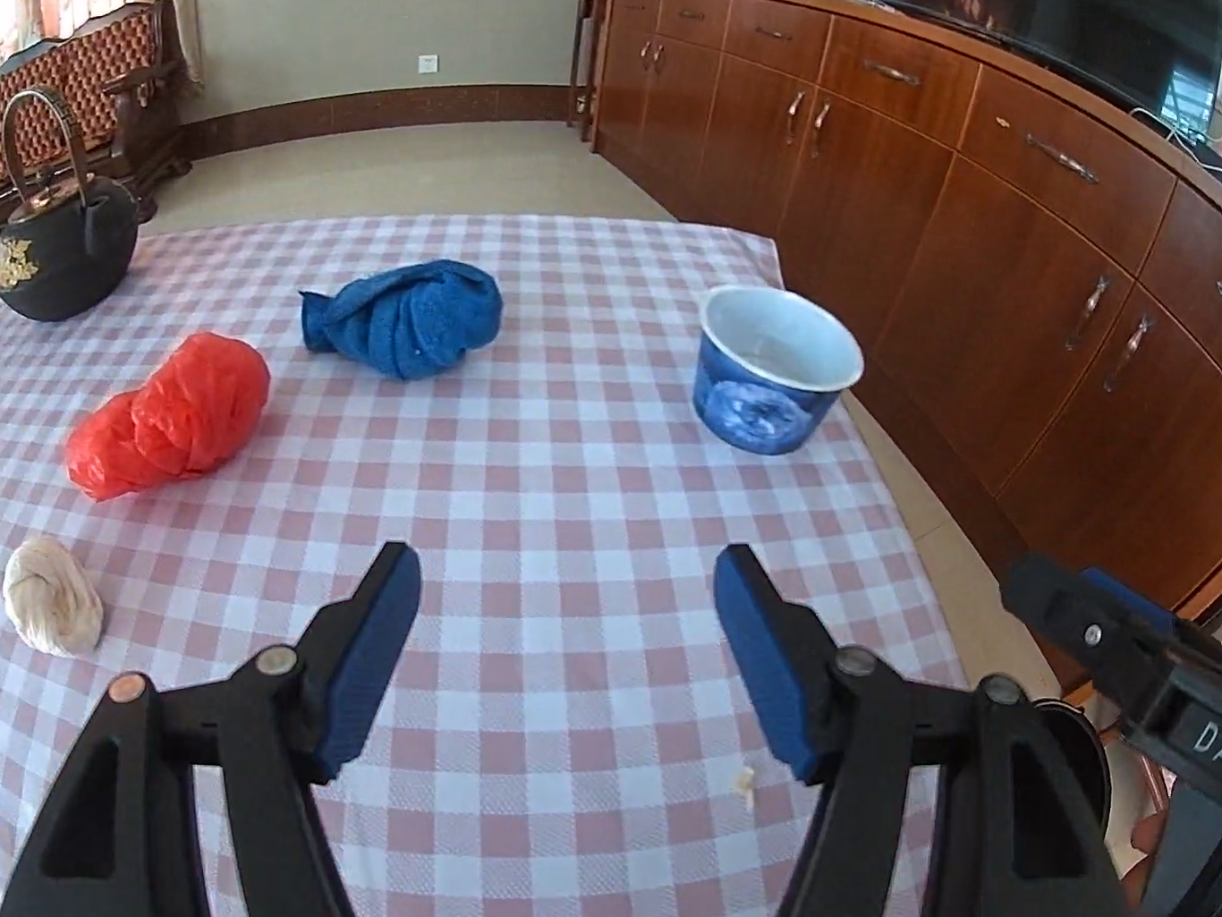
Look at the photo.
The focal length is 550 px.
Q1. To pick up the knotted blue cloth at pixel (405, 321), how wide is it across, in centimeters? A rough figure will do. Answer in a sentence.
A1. Measured across, the knotted blue cloth at pixel (405, 321) comes to 6 cm.

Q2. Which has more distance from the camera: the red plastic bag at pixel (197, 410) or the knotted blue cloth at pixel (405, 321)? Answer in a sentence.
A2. Ranking the knotted blue cloth at pixel (405, 321) and the red plastic bag at pixel (197, 410) by depth, the farther comes out as the knotted blue cloth.

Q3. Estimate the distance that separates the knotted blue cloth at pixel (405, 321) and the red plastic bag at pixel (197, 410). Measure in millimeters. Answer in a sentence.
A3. Between the knotted blue cloth at pixel (405, 321) and the red plastic bag at pixel (197, 410), the distance is 108 mm.

